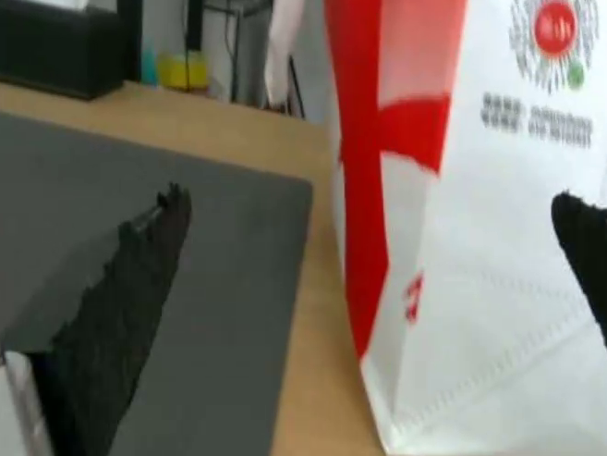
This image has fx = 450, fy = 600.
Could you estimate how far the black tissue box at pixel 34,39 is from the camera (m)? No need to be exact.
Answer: 0.68 metres
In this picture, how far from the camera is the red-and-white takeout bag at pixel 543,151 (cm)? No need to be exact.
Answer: 22 centimetres
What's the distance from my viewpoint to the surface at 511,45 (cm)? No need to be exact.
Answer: 21 centimetres
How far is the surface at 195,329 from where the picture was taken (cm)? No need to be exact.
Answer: 33 centimetres
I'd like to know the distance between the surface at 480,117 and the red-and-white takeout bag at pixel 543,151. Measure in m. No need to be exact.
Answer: 0.03 metres
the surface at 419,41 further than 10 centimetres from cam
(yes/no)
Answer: Yes
